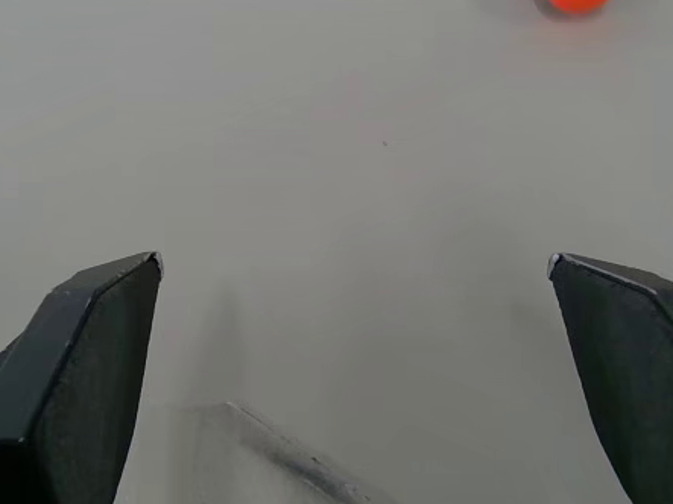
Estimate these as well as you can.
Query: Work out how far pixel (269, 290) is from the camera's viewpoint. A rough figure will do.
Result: 16 centimeters.
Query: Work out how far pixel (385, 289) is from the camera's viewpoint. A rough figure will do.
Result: 15 centimeters.
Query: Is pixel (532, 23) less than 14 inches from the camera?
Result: Yes.
